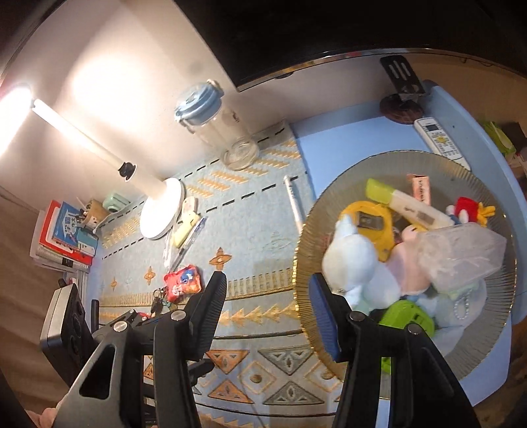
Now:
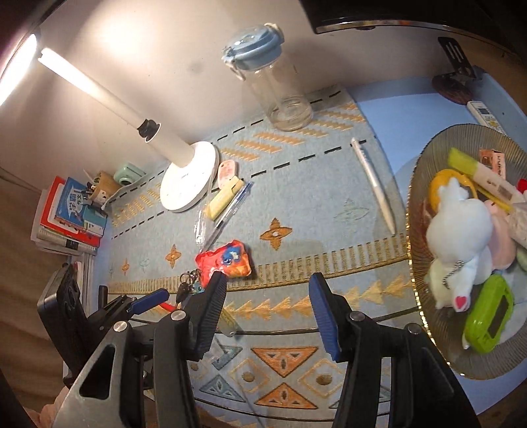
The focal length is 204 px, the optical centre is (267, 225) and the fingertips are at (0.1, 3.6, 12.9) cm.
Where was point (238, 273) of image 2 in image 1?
[191, 290]
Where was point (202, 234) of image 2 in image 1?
[169, 259]
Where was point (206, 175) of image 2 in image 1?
[174, 209]
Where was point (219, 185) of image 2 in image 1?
[182, 218]
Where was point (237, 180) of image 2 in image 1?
[195, 215]
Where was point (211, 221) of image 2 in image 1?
[176, 248]
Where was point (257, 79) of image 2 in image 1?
[204, 131]
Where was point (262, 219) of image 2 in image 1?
[211, 248]
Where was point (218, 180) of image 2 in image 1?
[182, 214]
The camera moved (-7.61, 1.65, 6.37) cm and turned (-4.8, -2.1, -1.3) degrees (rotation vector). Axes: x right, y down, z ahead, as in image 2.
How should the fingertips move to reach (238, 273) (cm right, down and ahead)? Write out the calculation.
Match in image 1: (191, 290)
Lens distortion: too large to triangulate
Depth ≈ 24.6 cm
Right of the camera ≈ -3.5 cm
Down from the camera ≈ 6.0 cm
Offset = (right, down, depth) - fingertips = (-3.5, 6.0, 24.6) - (0.1, 3.6, 12.9) = (-3.6, 2.4, 11.7) cm
Is that point where the fingertips would close? no
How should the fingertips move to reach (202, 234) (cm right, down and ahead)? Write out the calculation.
Match in image 1: (169, 259)
Lens distortion: too large to triangulate
Depth ≈ 29.2 cm
Right of the camera ≈ -9.6 cm
Down from the camera ≈ 1.4 cm
Offset = (right, down, depth) - fingertips = (-9.6, 1.4, 29.2) - (0.1, 3.6, 12.9) = (-9.7, -2.2, 16.3) cm
Is that point where the fingertips would close? no
